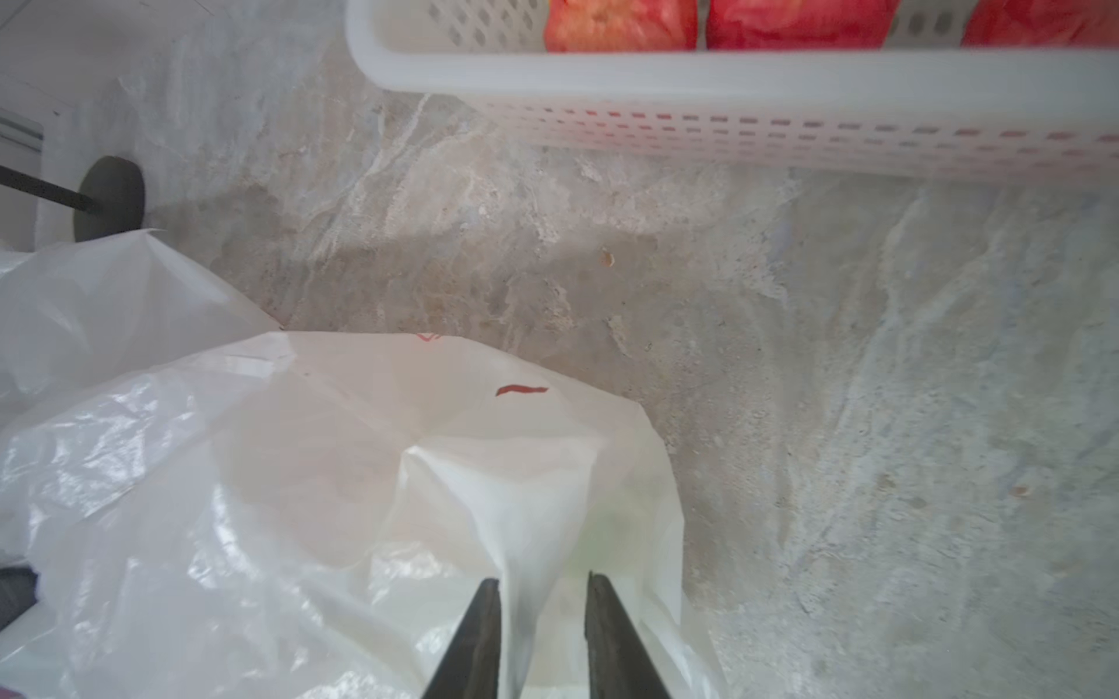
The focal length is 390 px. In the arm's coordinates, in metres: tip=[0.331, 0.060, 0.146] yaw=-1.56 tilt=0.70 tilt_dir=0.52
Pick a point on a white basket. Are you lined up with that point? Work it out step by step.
White basket: pixel (942, 112)
Where the gripper would land if lowered vertically: (641, 491)
Offset right in the picture ~ 0.095 m
Offset up in the picture ~ 0.110 m
Picture right, in the arm's axes = (cos(yaw), sin(yaw)) = (cos(-1.56), sin(-1.56)) = (0.011, -1.000)
Picture up, in the arm's axes = (-sin(yaw), cos(yaw)) = (1.000, 0.011)
Move = offset right * picture right + offset up * picture up = 0.095 * (0.011, -1.000) + 0.110 * (1.000, 0.011) = (0.111, -0.094) m
New position = tip + move = (0.331, 0.060) + (0.111, -0.094) = (0.442, -0.034) m
Length of the move = sqrt(0.111**2 + (-0.094)**2) = 0.145 m
Lined up (within 0.02 m)? 0.145 >= 0.02, so no
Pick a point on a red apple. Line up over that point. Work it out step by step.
Red apple: pixel (588, 25)
Where the gripper would land if lowered vertically: (641, 491)
Offset right in the picture ~ -0.005 m
Offset up in the picture ~ 0.197 m
Picture right, in the arm's axes = (cos(yaw), sin(yaw)) = (cos(-1.56), sin(-1.56)) = (0.011, -1.000)
Picture up, in the arm's axes = (-sin(yaw), cos(yaw)) = (1.000, 0.011)
Move = offset right * picture right + offset up * picture up = -0.005 * (0.011, -1.000) + 0.197 * (1.000, 0.011) = (0.197, 0.007) m
New position = tip + move = (0.331, 0.060) + (0.197, 0.007) = (0.528, 0.067) m
Length of the move = sqrt(0.197**2 + 0.007**2) = 0.197 m
Lined up to begin with (within 0.02 m)? 0.197 >= 0.02, so no
